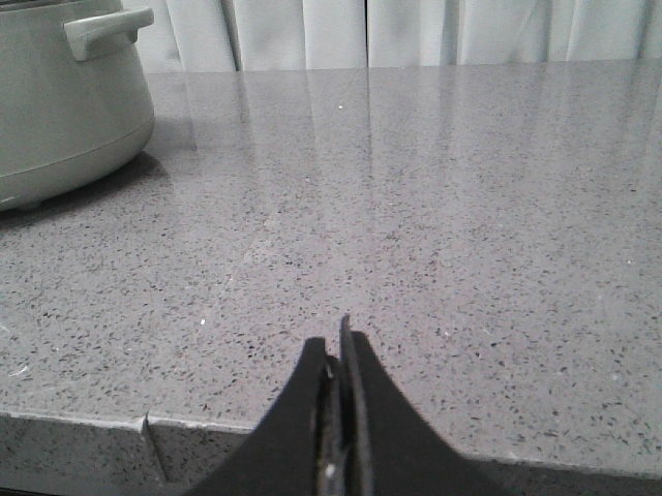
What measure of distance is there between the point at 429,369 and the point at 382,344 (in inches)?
0.96

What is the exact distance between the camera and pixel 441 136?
0.46 metres

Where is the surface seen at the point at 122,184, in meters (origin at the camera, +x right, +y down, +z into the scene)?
(-0.164, -0.041, 0.410)

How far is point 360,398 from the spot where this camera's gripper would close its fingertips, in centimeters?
3.2

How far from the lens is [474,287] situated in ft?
0.84

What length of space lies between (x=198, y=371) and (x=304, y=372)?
0.453ft

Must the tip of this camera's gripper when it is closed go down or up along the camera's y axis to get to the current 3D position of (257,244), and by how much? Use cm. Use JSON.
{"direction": "up", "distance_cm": 2.7}

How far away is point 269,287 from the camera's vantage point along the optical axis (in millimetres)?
270

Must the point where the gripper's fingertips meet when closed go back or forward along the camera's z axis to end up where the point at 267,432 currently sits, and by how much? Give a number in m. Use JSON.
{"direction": "back", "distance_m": 0.040}

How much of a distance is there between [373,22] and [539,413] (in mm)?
633

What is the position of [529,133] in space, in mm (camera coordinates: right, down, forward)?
(178, -90, 453)

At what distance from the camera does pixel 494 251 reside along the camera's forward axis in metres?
0.28

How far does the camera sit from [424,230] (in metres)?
0.31

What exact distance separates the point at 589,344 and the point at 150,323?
0.654 feet

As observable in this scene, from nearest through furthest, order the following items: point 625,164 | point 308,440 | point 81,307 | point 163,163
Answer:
point 308,440 → point 81,307 → point 625,164 → point 163,163

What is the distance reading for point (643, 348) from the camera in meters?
0.21

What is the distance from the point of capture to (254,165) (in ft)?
1.41

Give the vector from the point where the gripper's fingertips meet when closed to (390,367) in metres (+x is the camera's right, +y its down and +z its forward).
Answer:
(0.023, 0.023, 0.096)

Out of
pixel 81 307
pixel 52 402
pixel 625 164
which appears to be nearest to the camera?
pixel 52 402

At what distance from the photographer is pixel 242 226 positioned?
1.090 feet

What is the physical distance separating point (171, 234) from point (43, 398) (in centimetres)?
13.8

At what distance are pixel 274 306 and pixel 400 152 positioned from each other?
0.23m

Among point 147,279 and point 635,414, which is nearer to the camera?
point 635,414

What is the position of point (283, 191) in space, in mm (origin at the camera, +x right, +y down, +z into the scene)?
(-32, -33, 377)

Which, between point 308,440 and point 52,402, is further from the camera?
point 52,402

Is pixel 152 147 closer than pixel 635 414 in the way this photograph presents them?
No

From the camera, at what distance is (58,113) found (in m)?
0.34
